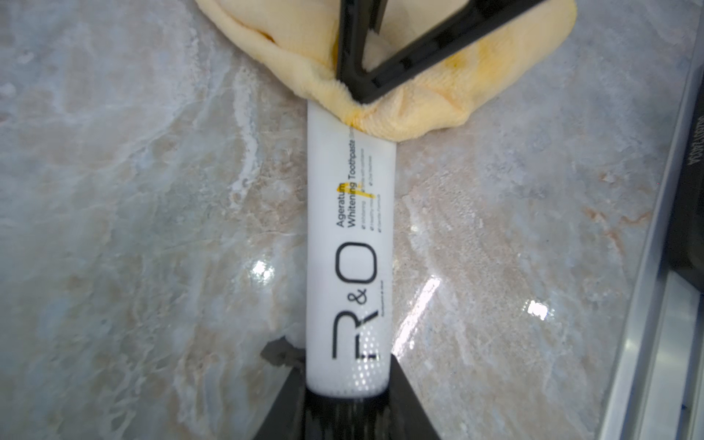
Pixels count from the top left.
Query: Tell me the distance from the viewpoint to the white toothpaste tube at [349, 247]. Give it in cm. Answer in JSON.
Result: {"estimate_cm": 8.4}
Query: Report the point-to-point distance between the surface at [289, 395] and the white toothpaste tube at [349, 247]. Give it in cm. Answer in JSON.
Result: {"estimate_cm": 4.4}
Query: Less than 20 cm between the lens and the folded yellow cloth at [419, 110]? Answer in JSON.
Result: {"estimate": true}
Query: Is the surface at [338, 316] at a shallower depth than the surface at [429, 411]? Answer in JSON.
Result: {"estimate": true}
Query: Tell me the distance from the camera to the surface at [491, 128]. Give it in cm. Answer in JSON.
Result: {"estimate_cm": 14.6}
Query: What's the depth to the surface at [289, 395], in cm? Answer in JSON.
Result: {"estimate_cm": 7.1}
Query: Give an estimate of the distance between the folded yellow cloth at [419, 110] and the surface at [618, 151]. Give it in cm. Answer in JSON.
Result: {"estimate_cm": 15.6}
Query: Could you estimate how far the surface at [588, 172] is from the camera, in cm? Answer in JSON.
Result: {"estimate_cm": 15.3}
